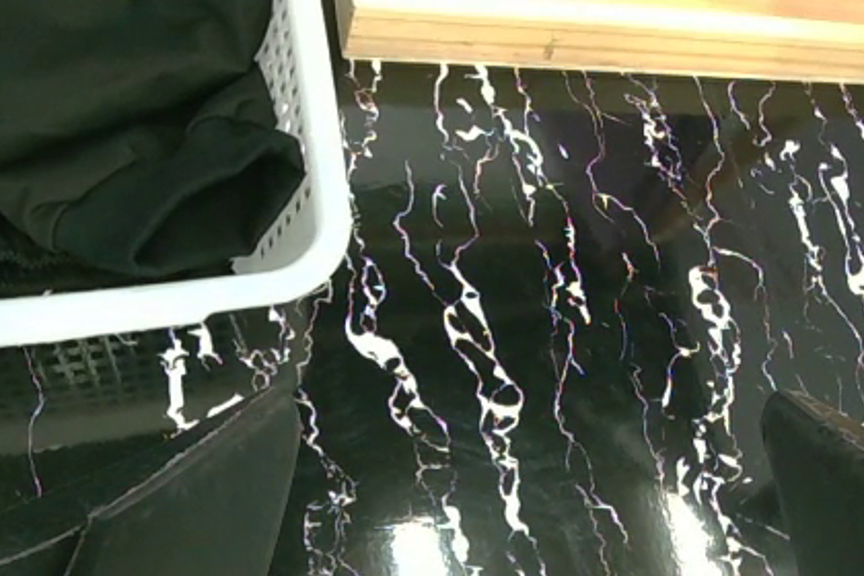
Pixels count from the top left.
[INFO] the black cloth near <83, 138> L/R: left
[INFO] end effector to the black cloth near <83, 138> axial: 181 mm
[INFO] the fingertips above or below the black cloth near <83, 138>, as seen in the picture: below
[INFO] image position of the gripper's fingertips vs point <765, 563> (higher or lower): higher
